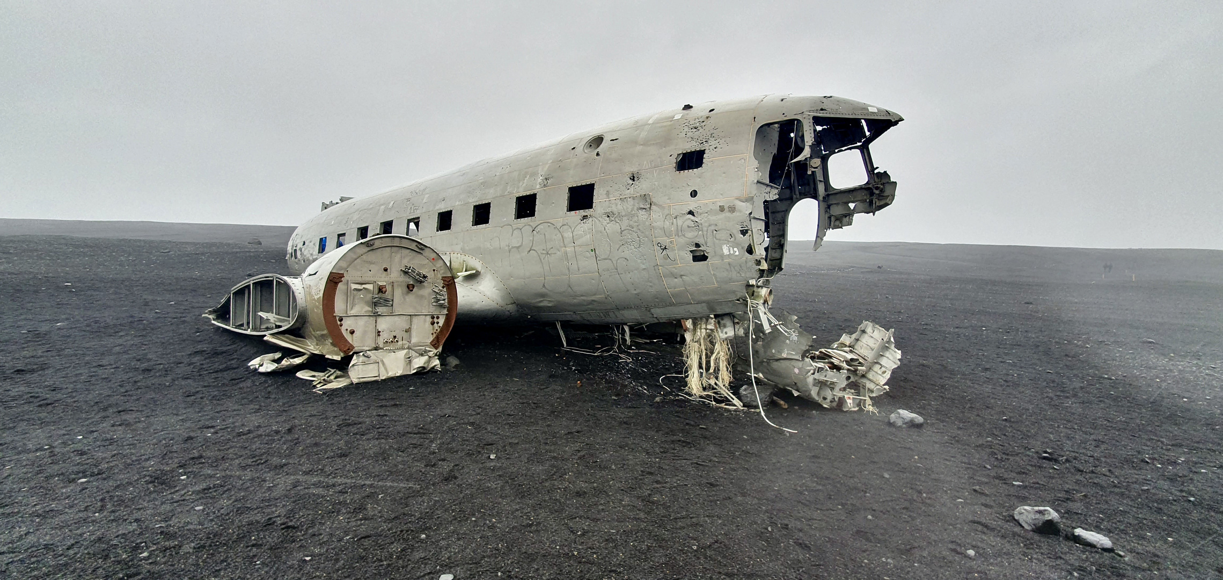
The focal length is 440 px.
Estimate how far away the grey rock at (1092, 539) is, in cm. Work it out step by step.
Opposite edges: (1073, 534), (1112, 545)
True size ≈ 32.5 cm
Size in pixels = √((1112 - 1073)² + (545 - 534)²) = 41 px
Distance = focal length · true size / size in pixels = 440 · 32.5 / 41 = 348.8 cm
